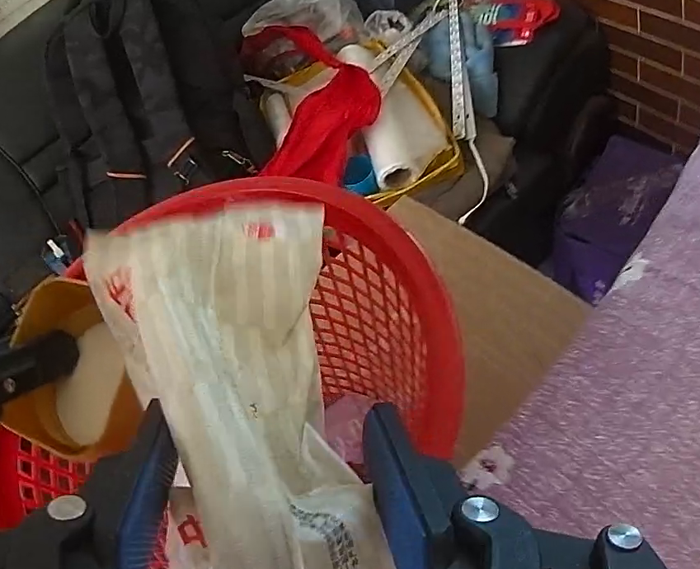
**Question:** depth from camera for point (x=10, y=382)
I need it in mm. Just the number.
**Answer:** 147

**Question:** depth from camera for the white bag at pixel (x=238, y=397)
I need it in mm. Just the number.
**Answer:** 102

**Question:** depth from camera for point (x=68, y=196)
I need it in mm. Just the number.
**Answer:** 742

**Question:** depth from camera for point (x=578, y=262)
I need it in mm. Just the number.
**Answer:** 815

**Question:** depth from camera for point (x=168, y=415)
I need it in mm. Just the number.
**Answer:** 97

